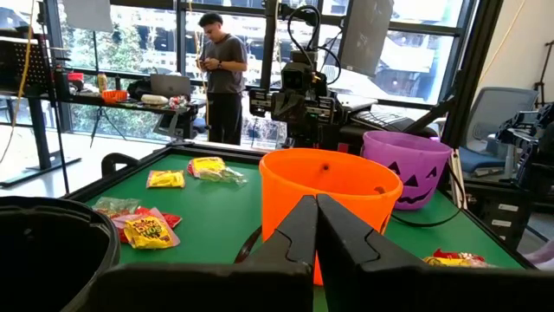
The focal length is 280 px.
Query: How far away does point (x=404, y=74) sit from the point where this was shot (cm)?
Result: 321.1cm
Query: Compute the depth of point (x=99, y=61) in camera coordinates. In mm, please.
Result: 3294mm
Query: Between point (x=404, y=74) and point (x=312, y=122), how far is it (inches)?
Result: 118.0in
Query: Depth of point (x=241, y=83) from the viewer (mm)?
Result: 2695mm
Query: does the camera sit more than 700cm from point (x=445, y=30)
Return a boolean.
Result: false
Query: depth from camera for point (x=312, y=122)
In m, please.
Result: 0.691m
